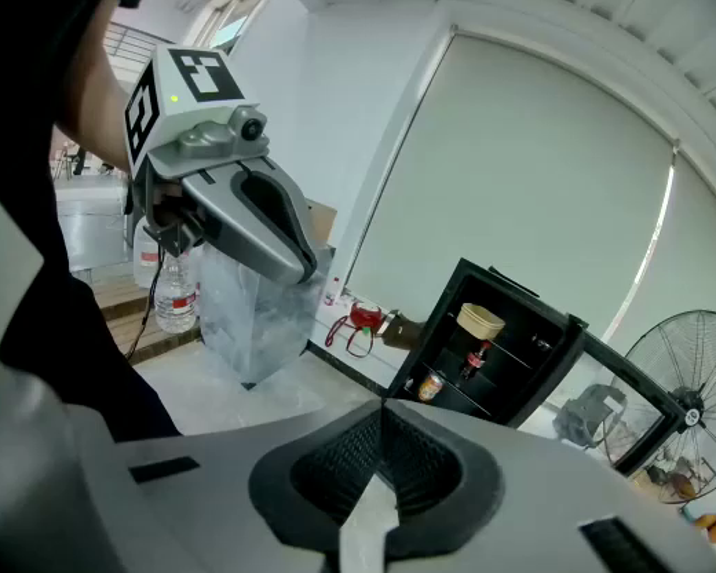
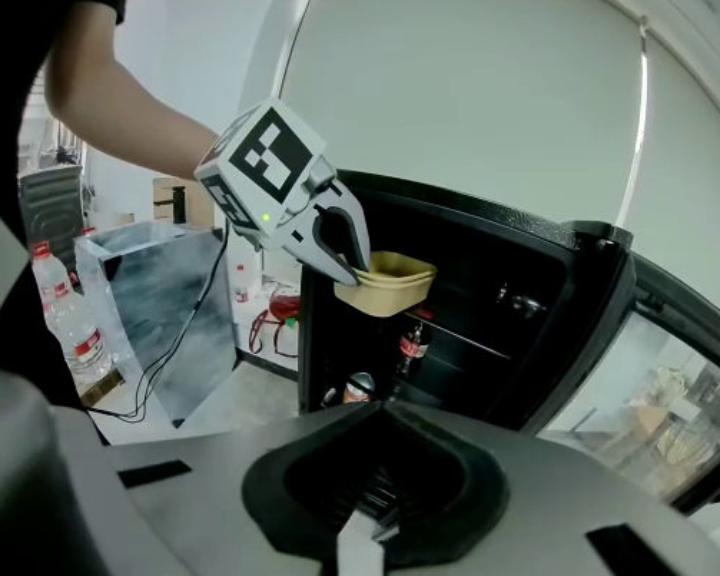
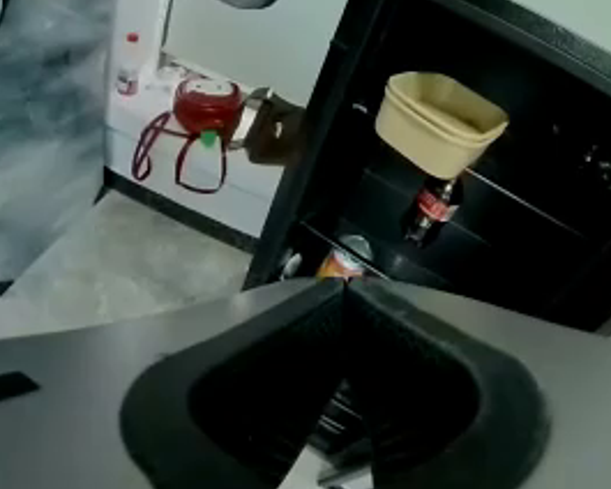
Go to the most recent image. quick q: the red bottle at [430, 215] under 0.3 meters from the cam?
No
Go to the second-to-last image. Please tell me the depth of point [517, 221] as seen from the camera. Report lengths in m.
0.18 meters
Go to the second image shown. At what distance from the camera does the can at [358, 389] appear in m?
0.44 meters
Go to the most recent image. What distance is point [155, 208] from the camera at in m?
1.30 meters
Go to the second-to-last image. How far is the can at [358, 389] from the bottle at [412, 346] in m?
0.15 meters
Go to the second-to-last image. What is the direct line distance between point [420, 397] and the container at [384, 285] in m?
0.48 meters
